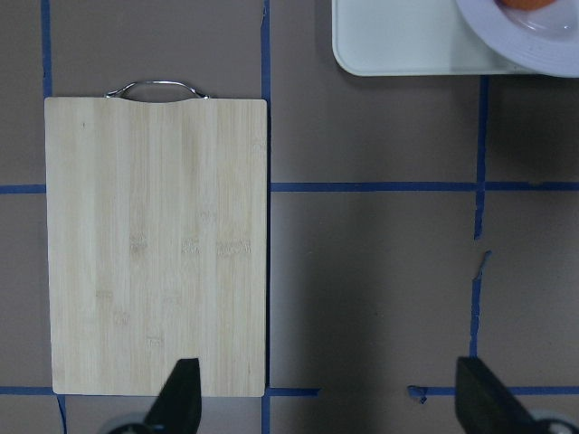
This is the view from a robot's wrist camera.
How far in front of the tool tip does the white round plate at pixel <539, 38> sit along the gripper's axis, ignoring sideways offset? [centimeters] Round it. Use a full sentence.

The white round plate at pixel <539, 38> lies ahead of the gripper tips, along the gripper axis, by 29 cm.

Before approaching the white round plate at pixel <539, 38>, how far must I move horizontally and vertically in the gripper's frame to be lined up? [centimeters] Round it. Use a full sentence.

The sideways and vertical offset from the gripper's axis to the white round plate at pixel <539, 38> is 24 cm to the right and 21 cm up.

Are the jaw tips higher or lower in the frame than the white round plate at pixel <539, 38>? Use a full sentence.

In the frame, the jaw tips appear lower than the white round plate at pixel <539, 38>.

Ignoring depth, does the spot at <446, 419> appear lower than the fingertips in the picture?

Yes.

